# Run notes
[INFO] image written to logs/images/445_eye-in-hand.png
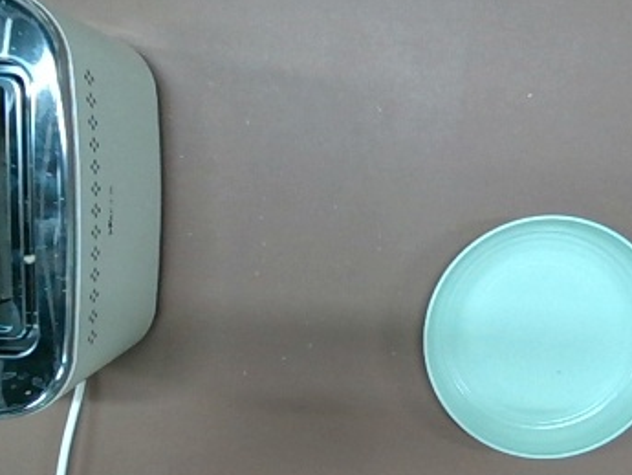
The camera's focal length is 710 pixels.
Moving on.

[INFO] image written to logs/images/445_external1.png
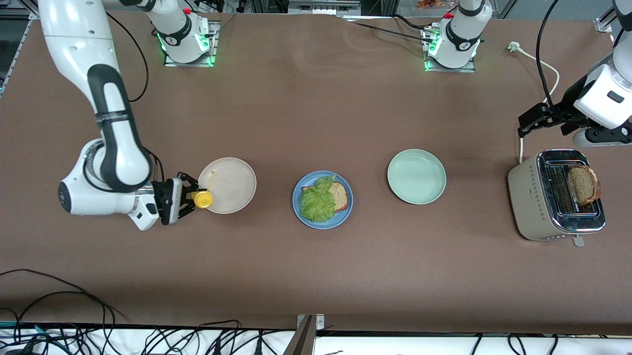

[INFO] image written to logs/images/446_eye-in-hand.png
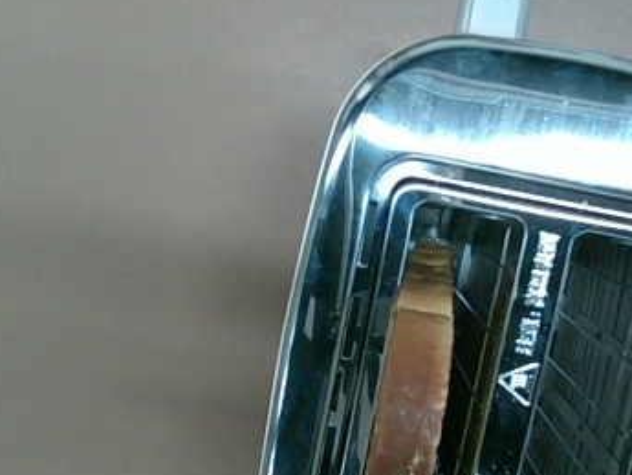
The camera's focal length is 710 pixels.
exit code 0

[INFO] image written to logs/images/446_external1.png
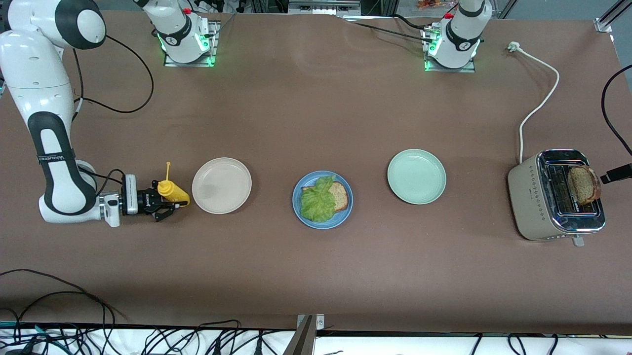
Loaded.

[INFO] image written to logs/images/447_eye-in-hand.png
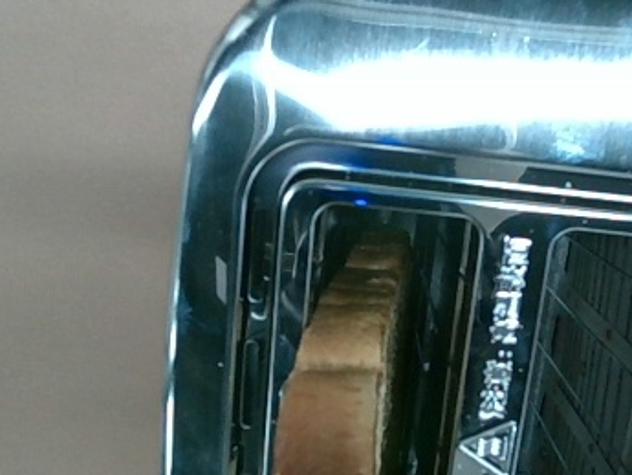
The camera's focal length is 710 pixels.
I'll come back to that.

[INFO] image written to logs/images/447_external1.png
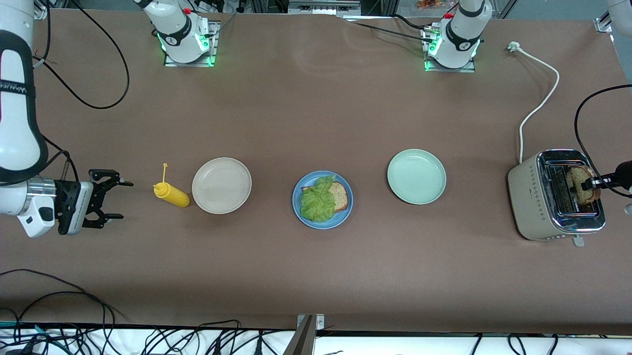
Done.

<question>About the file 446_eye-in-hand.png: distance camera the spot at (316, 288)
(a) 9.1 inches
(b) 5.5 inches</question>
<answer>a</answer>
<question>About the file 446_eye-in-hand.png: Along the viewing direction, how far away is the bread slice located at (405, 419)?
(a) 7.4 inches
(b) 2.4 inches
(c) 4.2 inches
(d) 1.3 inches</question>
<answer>a</answer>
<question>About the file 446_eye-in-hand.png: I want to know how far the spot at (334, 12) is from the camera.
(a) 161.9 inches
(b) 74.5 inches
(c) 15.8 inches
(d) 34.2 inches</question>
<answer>c</answer>
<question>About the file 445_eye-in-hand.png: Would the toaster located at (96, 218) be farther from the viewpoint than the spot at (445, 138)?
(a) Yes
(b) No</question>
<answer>b</answer>
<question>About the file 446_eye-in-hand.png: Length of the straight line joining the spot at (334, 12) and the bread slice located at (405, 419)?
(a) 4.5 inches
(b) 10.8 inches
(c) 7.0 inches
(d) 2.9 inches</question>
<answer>b</answer>
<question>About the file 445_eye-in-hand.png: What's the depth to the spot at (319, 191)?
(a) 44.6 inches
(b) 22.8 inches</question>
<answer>b</answer>
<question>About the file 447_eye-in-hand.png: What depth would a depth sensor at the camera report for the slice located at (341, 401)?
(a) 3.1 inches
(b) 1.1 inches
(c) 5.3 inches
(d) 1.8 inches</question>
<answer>c</answer>
